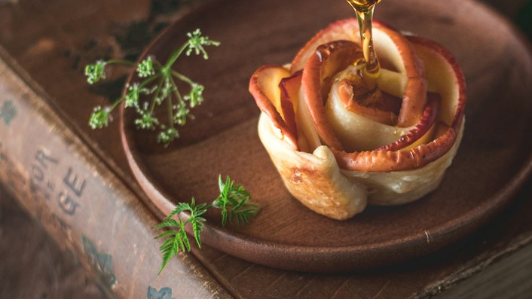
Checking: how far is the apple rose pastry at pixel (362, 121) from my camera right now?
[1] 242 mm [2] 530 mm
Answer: [2] 530 mm
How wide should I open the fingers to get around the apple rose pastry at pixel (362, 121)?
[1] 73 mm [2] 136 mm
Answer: [1] 73 mm
